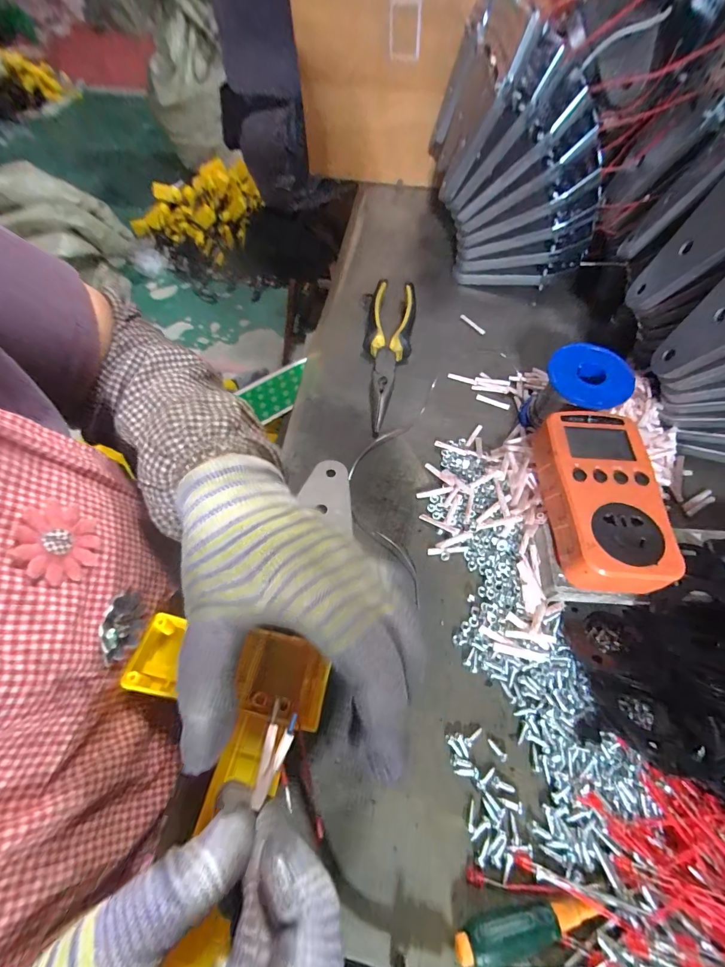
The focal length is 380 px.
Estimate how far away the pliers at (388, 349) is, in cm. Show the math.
Edge pixels: (388, 284), (371, 419)
Real span parallel to the image plane ≈ 13.5 cm
Apparent span = sqrt((388 - 371)^2 + (419 - 284)^2) = 136 px
Depth = focal length * real span / apparent span = 380 * 13.5 / 136 = 37.7 cm
